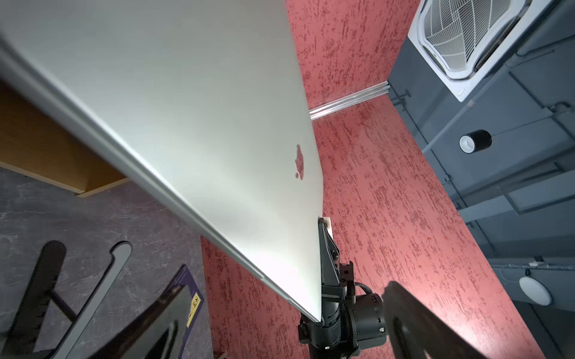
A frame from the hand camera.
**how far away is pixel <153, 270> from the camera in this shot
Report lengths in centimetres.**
Somewhere near 50.3 cm.

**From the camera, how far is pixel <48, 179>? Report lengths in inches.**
It's about 12.9 in away.

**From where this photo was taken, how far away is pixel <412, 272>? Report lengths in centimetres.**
Pixel <412, 272> sits about 68.5 cm away.

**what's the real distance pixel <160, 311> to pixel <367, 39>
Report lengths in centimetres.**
About 83.7 cm.

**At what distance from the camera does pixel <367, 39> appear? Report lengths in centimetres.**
Looks like 67.8 cm.

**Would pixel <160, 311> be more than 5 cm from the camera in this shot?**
yes

